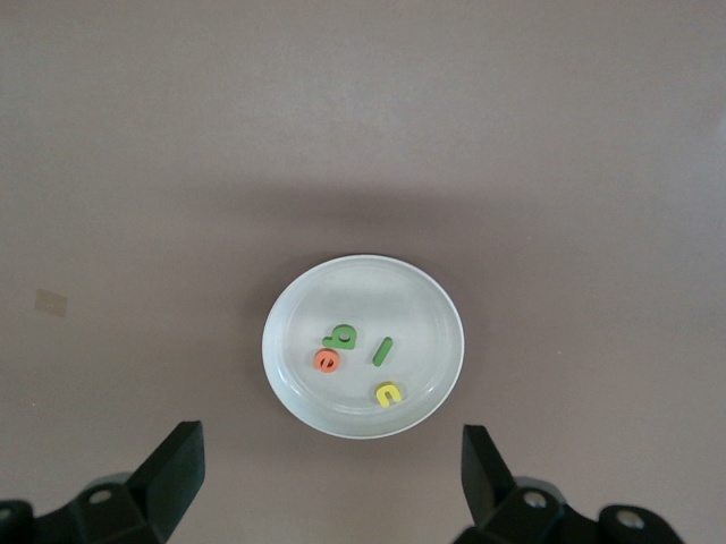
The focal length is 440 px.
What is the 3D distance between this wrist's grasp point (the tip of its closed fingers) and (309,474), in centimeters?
38.1

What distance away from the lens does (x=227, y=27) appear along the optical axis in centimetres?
37.7

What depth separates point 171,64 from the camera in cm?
38.4

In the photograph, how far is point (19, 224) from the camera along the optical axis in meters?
0.418

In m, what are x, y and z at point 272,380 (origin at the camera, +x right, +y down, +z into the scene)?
(-0.093, 0.107, 0.439)

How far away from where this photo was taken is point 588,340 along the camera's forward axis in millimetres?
463

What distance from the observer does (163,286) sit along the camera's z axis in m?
0.438

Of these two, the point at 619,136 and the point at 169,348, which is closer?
the point at 619,136

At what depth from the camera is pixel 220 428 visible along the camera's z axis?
0.483 m

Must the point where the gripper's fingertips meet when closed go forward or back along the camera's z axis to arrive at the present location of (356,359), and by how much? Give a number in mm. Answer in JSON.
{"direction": "forward", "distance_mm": 294}

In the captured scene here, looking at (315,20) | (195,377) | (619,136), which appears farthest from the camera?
(195,377)

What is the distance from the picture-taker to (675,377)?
18.76 inches

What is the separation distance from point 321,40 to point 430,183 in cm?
15.9

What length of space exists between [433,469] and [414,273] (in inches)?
9.55

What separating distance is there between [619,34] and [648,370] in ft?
1.112

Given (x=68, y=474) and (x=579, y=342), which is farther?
(x=68, y=474)

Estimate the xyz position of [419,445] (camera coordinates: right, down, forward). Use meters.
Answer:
(0.060, 0.194, 0.493)

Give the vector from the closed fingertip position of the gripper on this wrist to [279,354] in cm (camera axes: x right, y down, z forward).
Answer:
(-7.6, 2.2, 28.0)

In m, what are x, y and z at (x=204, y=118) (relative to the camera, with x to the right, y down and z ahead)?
(-0.146, -0.141, 0.396)

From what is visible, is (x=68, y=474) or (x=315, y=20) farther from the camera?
(x=68, y=474)

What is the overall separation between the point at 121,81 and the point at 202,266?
0.591 ft

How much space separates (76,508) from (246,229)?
340 mm

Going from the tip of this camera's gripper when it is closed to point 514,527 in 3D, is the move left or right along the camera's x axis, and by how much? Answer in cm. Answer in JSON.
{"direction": "right", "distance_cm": 4.3}

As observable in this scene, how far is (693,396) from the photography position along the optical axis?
0.482m

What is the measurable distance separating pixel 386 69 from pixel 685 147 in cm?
29.2

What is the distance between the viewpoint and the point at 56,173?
40.7cm

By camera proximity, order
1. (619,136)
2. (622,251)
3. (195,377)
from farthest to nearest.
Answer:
(195,377)
(622,251)
(619,136)
